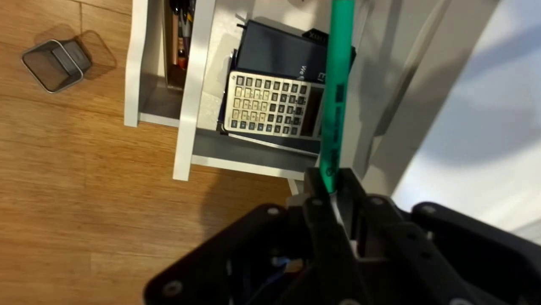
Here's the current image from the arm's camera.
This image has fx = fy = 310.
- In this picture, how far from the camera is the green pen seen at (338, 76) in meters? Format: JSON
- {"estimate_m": 0.138}
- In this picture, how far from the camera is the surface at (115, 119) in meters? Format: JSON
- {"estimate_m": 0.888}
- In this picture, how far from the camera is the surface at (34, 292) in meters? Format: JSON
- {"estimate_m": 1.185}
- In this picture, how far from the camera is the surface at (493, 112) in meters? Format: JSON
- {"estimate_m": 0.156}
